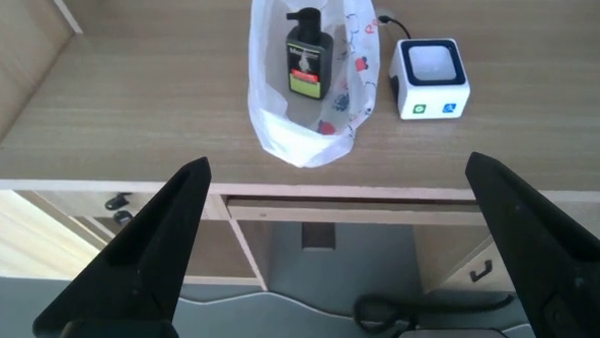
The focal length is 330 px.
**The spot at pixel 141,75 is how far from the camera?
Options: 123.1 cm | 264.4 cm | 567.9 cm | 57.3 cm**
57.3 cm

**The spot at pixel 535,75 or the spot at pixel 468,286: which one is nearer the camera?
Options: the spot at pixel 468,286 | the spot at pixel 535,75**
the spot at pixel 535,75

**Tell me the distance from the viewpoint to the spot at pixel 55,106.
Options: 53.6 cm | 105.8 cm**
53.6 cm

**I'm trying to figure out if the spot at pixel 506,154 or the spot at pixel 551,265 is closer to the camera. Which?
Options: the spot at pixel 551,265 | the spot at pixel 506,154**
the spot at pixel 551,265

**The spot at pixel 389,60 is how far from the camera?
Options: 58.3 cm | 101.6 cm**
58.3 cm

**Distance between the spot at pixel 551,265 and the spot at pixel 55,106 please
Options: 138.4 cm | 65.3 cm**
65.3 cm

